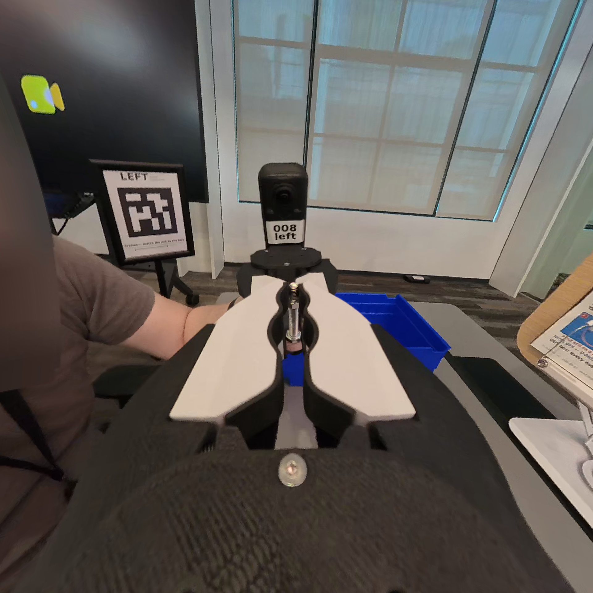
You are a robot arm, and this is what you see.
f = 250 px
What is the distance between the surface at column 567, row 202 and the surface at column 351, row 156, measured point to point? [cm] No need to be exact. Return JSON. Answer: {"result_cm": 228}
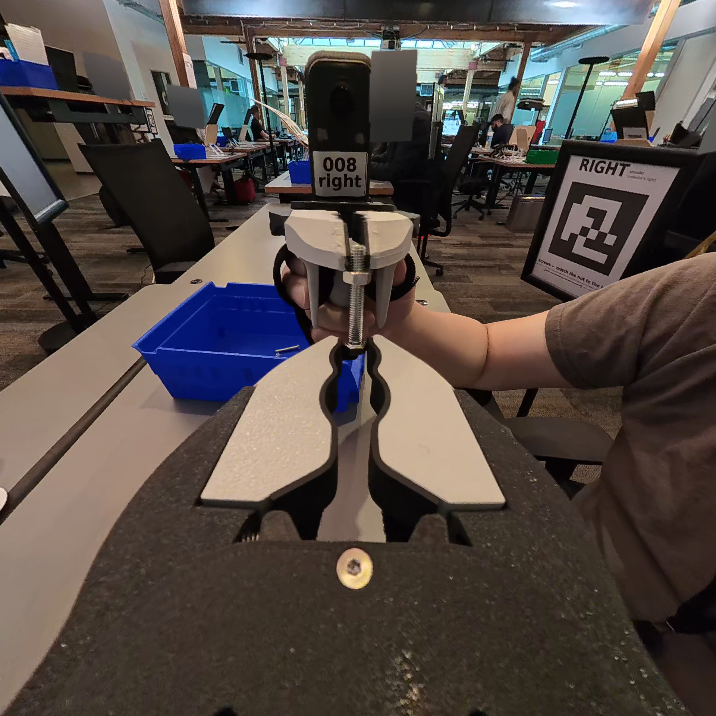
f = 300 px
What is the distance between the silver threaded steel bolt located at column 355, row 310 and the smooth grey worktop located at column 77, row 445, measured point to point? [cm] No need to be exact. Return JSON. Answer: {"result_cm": 46}
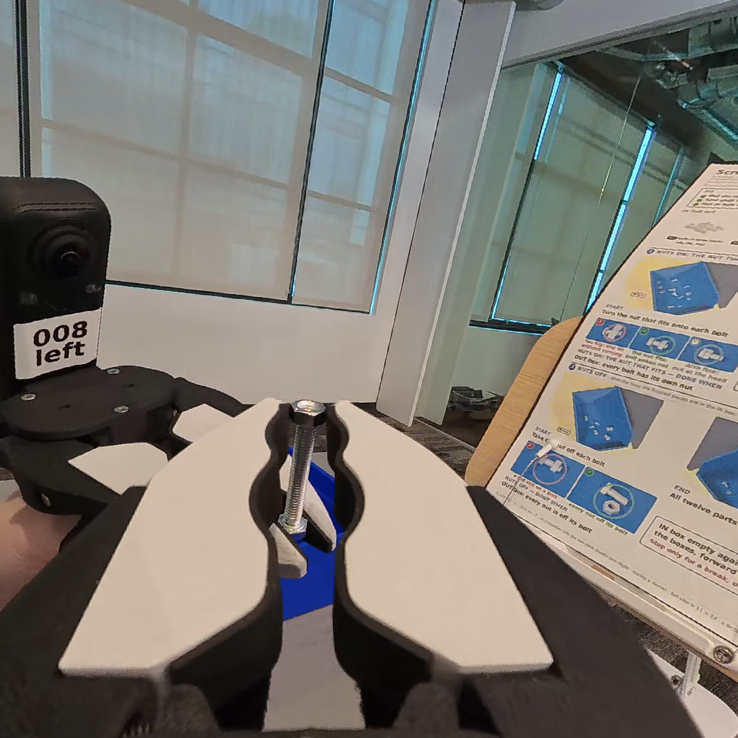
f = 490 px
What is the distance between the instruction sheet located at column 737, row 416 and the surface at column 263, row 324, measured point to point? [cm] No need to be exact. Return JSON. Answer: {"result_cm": 301}
